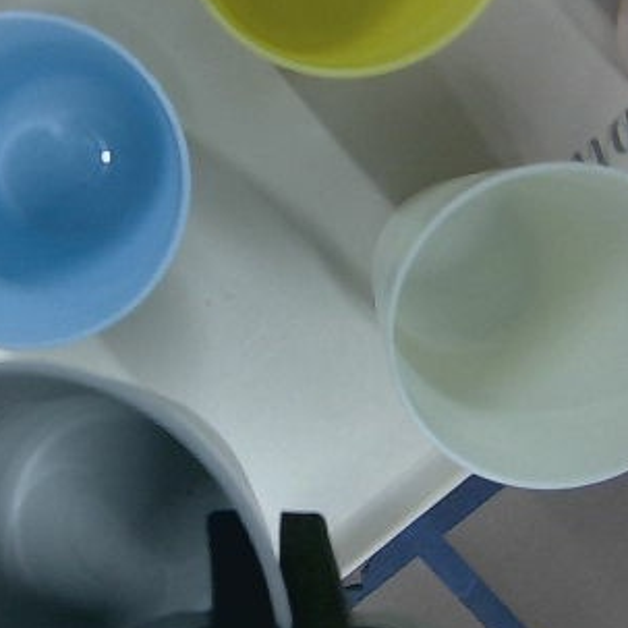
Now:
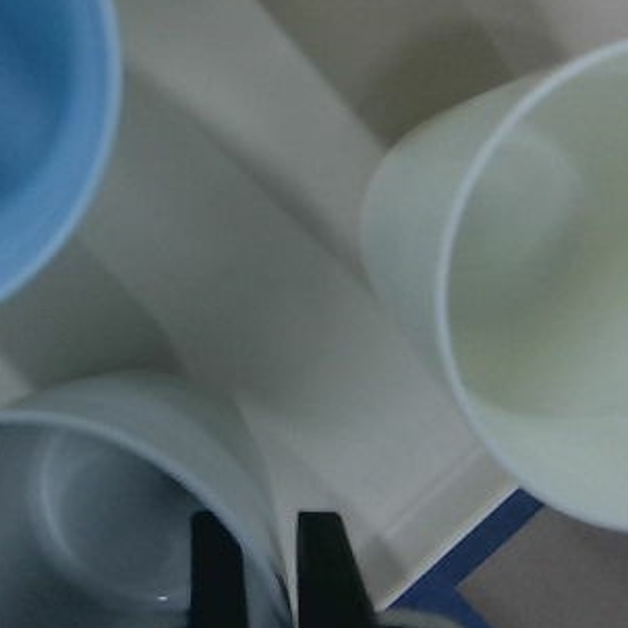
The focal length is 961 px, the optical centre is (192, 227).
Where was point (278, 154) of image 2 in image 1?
[314, 210]
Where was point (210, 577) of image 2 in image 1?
on the gripper
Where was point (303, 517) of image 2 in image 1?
on the gripper
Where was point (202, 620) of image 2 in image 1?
on the gripper
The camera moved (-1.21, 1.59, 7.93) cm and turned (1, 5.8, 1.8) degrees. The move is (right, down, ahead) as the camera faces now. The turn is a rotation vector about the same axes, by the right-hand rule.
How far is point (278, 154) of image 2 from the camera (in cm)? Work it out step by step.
Match in image 1: (314, 210)
Lens distortion: small
Without the rotation = (314, 210) rotated by (-1, -5.8, -1.8) degrees = (216, 225)
Parallax in y = 225 − 154 = 71 px
Pixels from centre = 225 − 227 = -2 px
Depth = (focal length × move down − pixels from centre × move ahead) / parallax = (961 × 1.59 − (-2) × 7.93) / 71 = (1527.99 − (-15.86)) / 71 = 1543.85 / 71 = 21.7 cm
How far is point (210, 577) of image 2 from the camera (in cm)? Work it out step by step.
Match in image 1: it moves with the camera, so can't triangulate
Depth ≈ 13.6 cm
